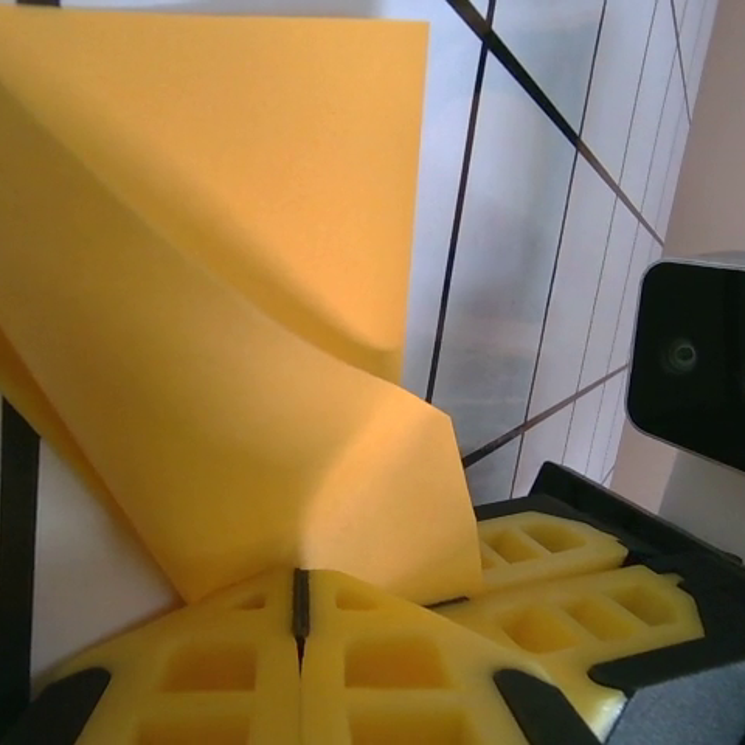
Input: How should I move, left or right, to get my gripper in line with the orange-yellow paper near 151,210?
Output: left
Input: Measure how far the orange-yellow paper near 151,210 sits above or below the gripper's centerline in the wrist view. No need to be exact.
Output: up by 60 millimetres
